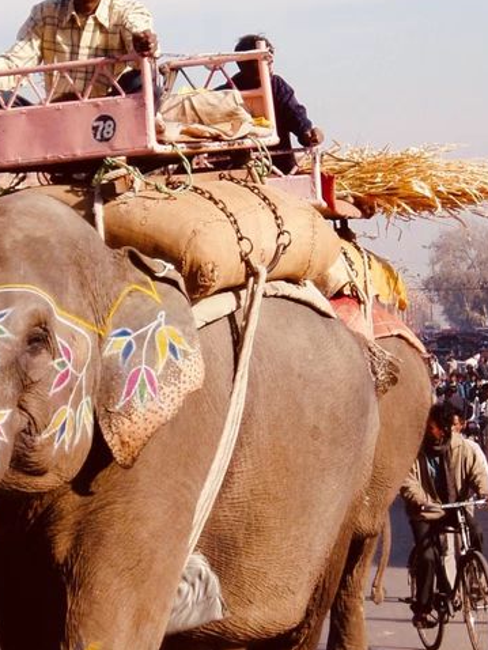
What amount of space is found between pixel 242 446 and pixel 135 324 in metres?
1.06

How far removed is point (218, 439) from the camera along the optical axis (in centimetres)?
654

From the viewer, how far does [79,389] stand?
5.64m

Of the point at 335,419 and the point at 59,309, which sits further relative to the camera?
the point at 335,419

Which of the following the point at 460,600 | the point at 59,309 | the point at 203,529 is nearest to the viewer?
the point at 59,309

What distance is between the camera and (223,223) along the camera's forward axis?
7059 mm

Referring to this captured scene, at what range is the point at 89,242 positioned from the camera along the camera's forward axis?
5945 millimetres

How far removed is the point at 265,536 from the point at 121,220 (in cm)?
122

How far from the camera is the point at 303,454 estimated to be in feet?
23.8

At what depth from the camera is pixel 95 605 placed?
5.89 meters

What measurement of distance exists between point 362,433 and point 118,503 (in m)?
2.12

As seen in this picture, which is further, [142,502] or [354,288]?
[354,288]

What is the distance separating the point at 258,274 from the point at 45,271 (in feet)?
5.31

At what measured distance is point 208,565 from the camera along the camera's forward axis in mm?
6826

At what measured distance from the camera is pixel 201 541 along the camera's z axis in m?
6.86

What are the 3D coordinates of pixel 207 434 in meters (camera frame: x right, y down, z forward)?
(-0.12, 0.35, 6.45)

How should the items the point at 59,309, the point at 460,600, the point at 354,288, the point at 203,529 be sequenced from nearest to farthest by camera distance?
the point at 59,309, the point at 203,529, the point at 354,288, the point at 460,600

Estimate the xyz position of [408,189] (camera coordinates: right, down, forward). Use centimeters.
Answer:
(83, -68, 1017)

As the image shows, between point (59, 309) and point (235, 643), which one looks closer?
point (59, 309)

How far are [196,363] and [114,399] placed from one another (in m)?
0.42

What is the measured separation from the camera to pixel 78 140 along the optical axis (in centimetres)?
711

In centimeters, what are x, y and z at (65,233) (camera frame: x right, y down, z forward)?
(-52, -27, 586)

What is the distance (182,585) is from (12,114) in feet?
5.93
